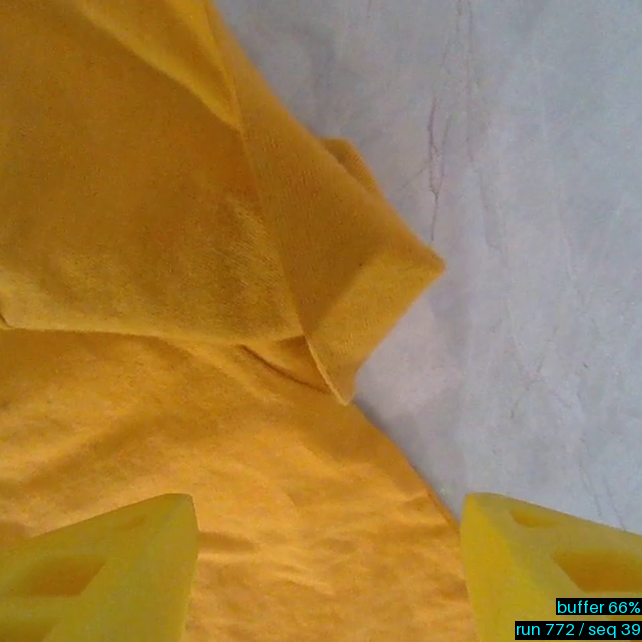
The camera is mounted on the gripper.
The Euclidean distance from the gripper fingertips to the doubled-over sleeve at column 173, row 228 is 7.4 centimeters.
